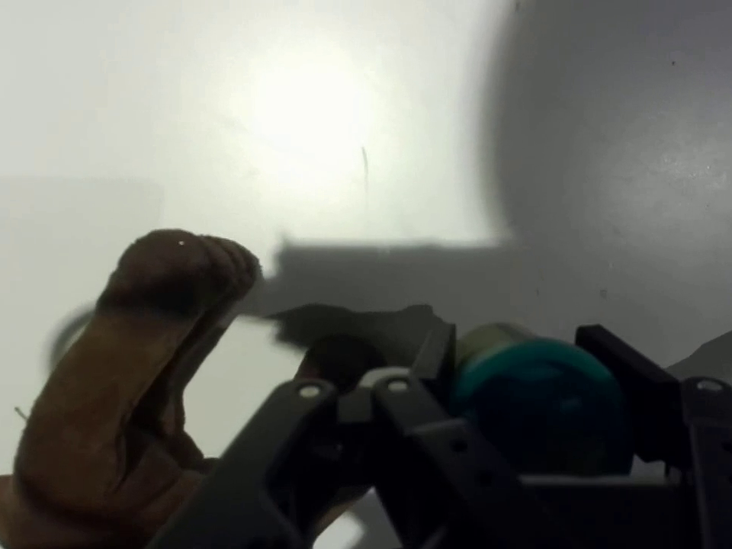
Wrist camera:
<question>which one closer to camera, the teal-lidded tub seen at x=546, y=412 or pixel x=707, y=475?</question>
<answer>Pixel x=707, y=475</answer>
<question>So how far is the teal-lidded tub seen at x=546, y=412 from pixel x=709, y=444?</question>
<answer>2.0 in</answer>
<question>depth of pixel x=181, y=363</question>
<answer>8.3 in</answer>
